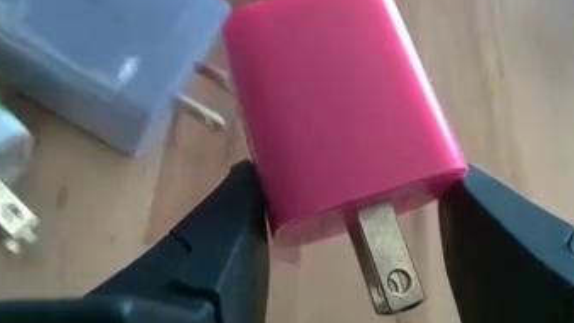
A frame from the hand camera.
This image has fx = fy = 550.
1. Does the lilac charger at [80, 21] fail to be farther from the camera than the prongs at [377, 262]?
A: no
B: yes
A
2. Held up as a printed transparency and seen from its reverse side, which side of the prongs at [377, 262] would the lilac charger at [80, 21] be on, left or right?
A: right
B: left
A
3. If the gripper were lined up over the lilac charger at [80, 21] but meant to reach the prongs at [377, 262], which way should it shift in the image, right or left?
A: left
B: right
B
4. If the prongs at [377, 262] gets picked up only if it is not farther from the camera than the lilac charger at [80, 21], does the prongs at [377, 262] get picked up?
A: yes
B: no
A
